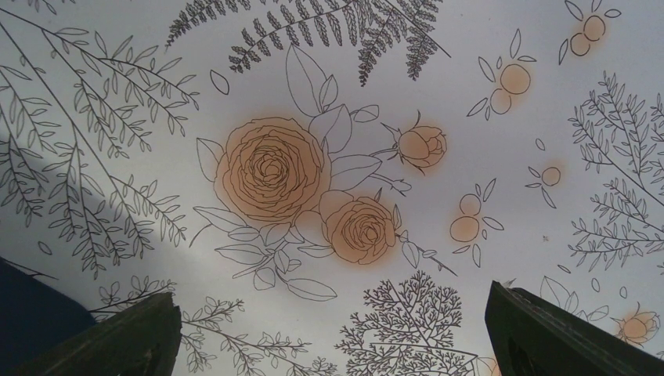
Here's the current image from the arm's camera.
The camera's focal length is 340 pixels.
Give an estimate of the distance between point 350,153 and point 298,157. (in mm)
19 mm
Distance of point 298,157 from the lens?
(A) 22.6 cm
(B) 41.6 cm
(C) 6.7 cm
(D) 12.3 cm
(D) 12.3 cm
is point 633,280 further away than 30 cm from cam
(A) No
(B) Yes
(A) No
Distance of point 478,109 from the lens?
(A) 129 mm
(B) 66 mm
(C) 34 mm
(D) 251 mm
(A) 129 mm
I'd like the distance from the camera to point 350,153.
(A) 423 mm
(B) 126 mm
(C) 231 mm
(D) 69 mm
(B) 126 mm
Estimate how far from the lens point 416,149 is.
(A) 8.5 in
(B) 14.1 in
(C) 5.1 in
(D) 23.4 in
(C) 5.1 in
